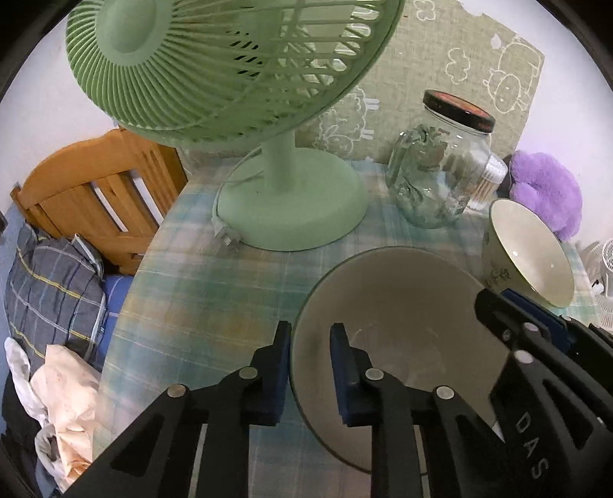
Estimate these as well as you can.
Which of these two is further from the camera: the spot at [234, 203], the spot at [190, 151]? Return JSON.
Answer:
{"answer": "spot at [190, 151]"}
what is distance of the spot at [286, 279] to the camera
Answer in centimeters. Return JSON.
Answer:
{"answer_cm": 20.4}
How far is the checked tablecloth at [214, 291] from me, looking through this camera? Answer in centimeters. Return JSON.
Answer:
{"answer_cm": 19.7}
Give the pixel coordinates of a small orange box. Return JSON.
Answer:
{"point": null}
Determine whether the green fan at [290, 207] is positioned at a distance of less than 10cm from the camera. Return JSON.
Answer:
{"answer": false}
Guess how far the shallow grey plate at [402, 318] is from the lens. Answer in centimeters. Return JSON.
Answer:
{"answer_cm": 14.1}
